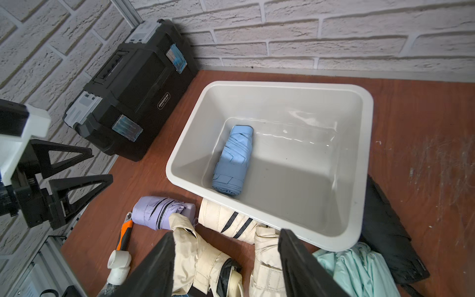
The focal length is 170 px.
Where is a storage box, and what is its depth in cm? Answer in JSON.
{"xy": [302, 193], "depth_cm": 33.6}
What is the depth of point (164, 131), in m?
0.55
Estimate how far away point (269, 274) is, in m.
0.25
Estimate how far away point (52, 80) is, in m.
0.49
